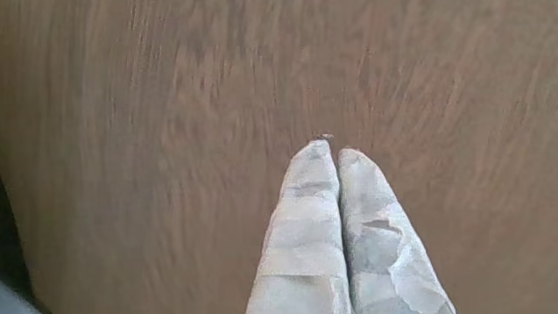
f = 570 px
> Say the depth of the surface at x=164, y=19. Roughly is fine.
24 inches
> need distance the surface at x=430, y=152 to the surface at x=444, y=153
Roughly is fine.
1 inch
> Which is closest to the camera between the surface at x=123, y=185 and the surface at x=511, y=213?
the surface at x=123, y=185
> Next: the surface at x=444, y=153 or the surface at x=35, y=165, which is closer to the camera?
the surface at x=35, y=165
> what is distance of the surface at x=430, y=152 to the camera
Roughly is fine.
30 inches
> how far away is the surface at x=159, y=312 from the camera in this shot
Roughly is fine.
30 inches
